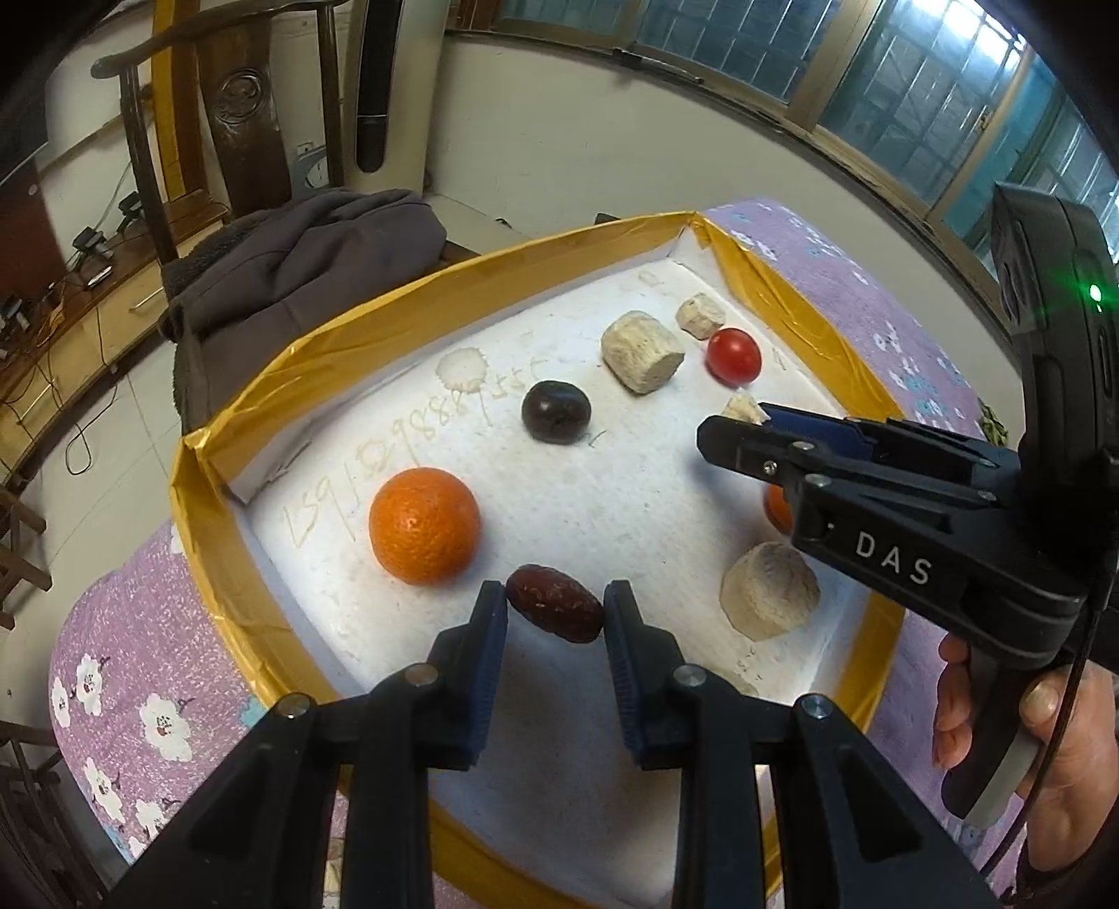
In this picture, how far from the camera is the dark red date at x=550, y=598?
(1) 5 inches
(2) 6 inches
(3) 3 inches
(1) 5 inches
how far away is the big orange at x=425, y=522 from the camera in this shot
(1) 4 inches
(2) 7 inches
(1) 4 inches
Before the grasp: does the big orange at x=425, y=522 fit within a 2.1 inches grip aperture?
(1) No
(2) Yes
(2) Yes
